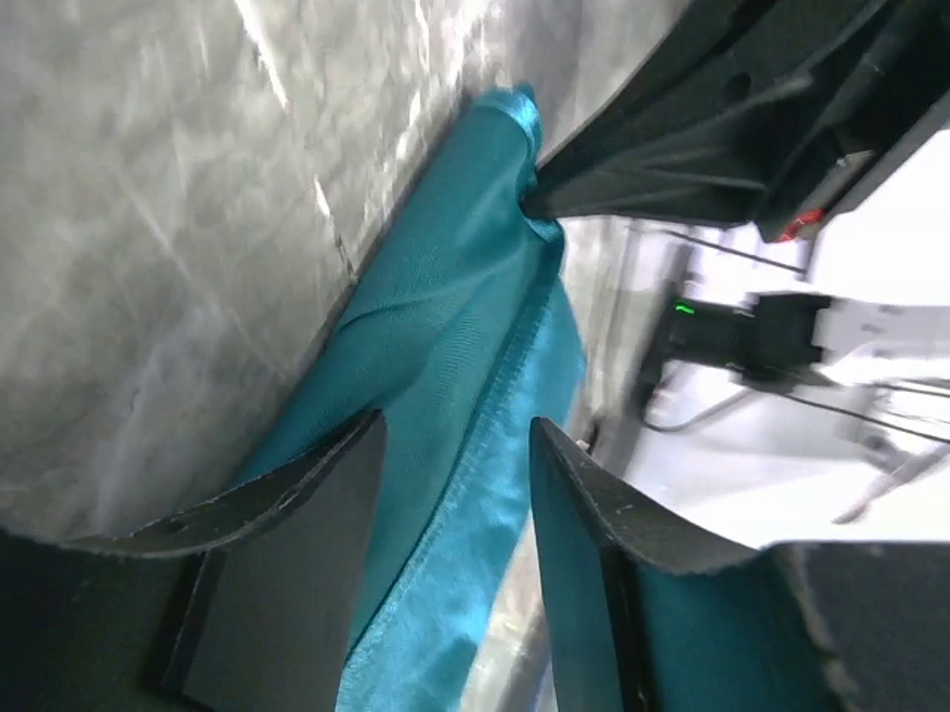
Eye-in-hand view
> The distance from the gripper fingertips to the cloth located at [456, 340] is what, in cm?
Something like 3.3 cm.
